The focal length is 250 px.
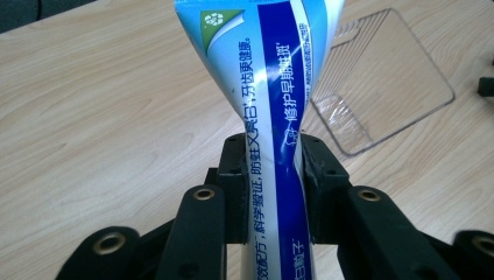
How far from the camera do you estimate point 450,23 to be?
36.9 cm

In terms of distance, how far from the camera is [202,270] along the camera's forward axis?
1.90 inches

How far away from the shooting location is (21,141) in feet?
0.848

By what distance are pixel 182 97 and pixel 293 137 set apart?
0.233 meters

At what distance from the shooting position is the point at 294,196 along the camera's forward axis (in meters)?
0.082

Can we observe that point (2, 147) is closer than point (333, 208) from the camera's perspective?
No

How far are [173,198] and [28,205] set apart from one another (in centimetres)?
13.4

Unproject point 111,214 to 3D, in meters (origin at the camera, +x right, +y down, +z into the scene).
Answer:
(-0.129, 0.070, 0.239)

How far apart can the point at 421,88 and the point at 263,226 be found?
0.669ft

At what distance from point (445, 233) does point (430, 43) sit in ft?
0.837

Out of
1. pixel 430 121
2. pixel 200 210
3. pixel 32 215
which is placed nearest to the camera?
pixel 200 210

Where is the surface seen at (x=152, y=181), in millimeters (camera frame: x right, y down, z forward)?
(-96, 41, 254)

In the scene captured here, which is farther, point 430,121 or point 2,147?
point 430,121

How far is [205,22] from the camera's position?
0.084 meters

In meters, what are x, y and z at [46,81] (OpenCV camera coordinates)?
(-0.230, -0.068, 0.287)

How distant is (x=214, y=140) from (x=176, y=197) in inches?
2.79

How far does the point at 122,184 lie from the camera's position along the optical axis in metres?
0.250

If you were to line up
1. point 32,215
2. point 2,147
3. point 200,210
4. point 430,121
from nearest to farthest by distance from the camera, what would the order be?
point 200,210 → point 32,215 → point 2,147 → point 430,121

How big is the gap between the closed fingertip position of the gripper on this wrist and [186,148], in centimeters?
17.2

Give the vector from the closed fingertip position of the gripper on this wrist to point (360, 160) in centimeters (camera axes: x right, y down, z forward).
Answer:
(11.6, 1.5, 16.5)

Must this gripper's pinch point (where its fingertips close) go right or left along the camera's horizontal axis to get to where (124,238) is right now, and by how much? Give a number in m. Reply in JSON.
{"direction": "left", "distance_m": 0.039}

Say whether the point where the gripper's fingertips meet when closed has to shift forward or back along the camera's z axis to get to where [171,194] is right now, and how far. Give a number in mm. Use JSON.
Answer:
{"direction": "forward", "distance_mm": 137}

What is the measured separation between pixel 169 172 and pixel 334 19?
216 mm

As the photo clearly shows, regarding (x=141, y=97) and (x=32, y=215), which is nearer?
(x=32, y=215)

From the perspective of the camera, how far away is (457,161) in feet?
0.938

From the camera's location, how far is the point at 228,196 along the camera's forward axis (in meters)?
0.080

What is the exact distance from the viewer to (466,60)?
34.5 centimetres
